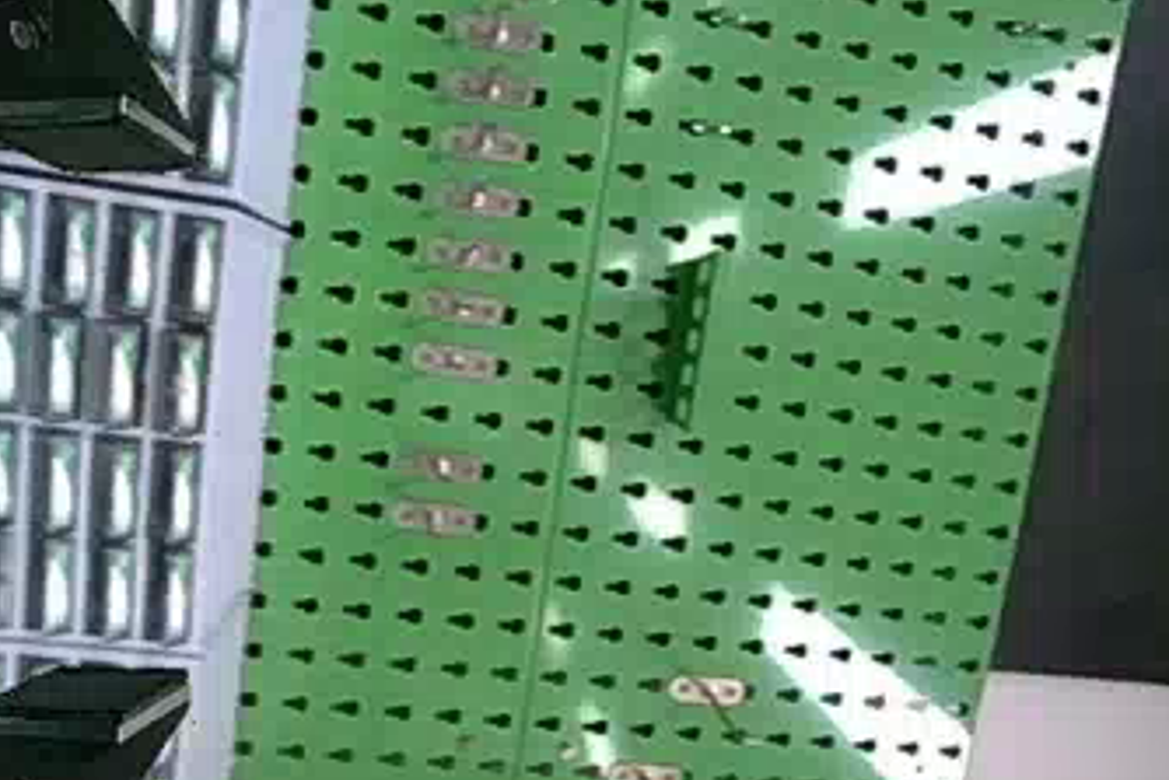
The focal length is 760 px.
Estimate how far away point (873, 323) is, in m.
0.746
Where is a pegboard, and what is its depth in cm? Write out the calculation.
Position in the image: (687, 218)
Edge pixels: (278, 374), (1031, 445)
Size in the image = sqrt((1031 - 278)^2 + (445 - 374)^2) = 756 px
Physical size ≈ 77.0 cm
Depth = focal length * physical size / size in the image = 760 * 77.0 / 756 = 77.4 cm
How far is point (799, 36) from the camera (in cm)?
71.7
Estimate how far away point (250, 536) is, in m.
0.687
